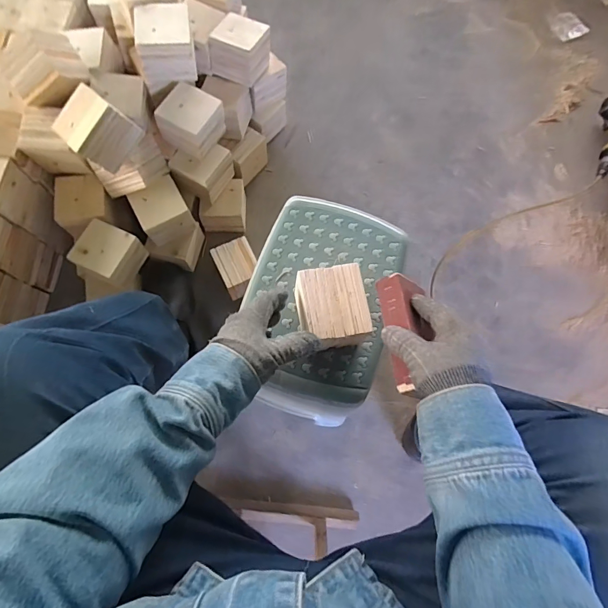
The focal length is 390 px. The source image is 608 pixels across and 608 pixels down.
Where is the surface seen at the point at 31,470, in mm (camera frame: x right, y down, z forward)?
(-208, 127, 295)

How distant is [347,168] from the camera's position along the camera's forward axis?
3.276 feet

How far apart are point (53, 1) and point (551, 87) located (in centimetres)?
127.7

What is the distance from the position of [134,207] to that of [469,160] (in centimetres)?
84.5

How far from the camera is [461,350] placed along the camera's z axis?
386mm

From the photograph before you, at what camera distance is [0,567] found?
9.56 inches

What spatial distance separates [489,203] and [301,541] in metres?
0.88

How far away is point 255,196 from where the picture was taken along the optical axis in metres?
0.96

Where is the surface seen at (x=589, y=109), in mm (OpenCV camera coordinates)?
(803, -546, 1090)

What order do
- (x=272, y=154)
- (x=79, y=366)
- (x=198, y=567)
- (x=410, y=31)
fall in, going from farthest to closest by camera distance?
1. (x=410, y=31)
2. (x=272, y=154)
3. (x=79, y=366)
4. (x=198, y=567)

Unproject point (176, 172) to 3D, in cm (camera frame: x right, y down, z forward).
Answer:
(-27.1, -28.1, 82.4)

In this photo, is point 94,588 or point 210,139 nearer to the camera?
point 94,588

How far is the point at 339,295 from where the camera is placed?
486mm

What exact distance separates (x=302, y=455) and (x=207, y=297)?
0.42m

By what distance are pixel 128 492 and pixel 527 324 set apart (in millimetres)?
895

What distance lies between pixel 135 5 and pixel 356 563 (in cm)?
95.1

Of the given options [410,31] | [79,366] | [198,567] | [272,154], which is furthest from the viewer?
[410,31]

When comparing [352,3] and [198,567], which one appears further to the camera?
[352,3]

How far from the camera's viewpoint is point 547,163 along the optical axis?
103.4cm

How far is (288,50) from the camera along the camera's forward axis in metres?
1.12

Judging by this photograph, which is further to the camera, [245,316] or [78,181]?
[78,181]

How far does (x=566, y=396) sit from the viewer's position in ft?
2.85

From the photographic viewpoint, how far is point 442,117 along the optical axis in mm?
1054
